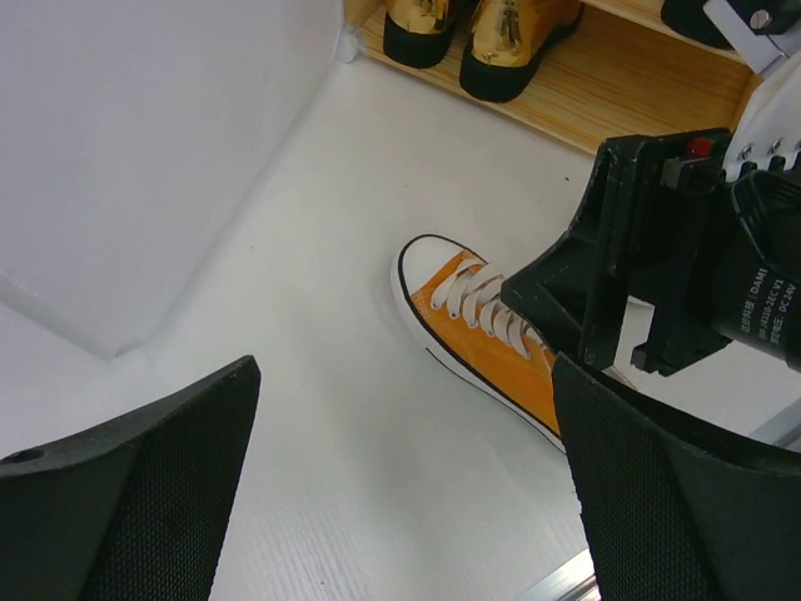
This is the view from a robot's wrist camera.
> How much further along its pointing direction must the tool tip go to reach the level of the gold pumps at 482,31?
approximately 40.7 cm
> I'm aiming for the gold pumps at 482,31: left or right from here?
right
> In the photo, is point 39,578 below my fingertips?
yes
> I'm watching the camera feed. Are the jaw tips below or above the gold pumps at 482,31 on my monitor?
below
